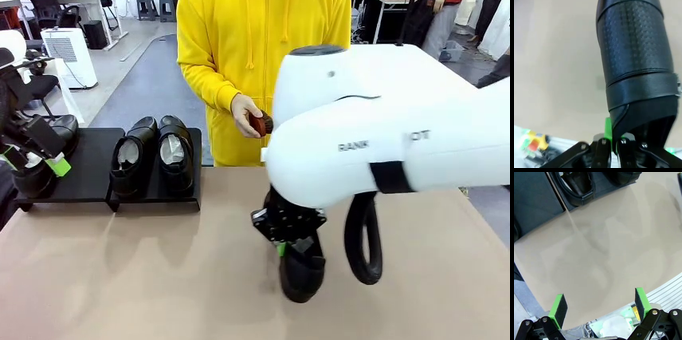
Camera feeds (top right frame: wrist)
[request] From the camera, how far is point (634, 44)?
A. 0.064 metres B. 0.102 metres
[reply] B
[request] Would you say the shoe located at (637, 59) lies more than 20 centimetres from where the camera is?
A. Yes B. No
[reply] B
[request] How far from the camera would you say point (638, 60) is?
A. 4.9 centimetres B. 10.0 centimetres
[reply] B
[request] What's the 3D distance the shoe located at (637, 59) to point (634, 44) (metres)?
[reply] 0.013 metres
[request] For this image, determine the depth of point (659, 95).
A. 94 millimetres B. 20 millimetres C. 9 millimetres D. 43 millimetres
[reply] A
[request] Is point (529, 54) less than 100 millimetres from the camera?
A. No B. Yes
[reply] A
